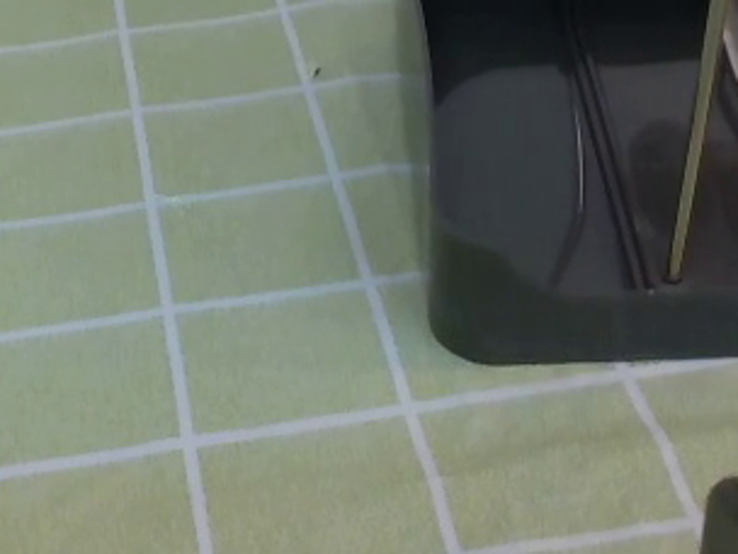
Input: From this vantage point, how far off is the rack near (559, 219)? I need it in millimetres.
Output: 386 mm.
Input: Between the surface at (66, 210) and the surface at (695, 550), how far is it? I need it in millimetres.
Output: 182 mm.
Input: Which is further into the scene, the surface at (598, 431) or the surface at (66, 151)?
Output: The surface at (66, 151).
Input: Out of the surface at (695, 550) and the surface at (605, 35), which one is the farther away?
Output: The surface at (605, 35).
Input: Where along the depth axis is the surface at (338, 81), counting from the camera? I need it in millimetres.
Output: 425 mm.
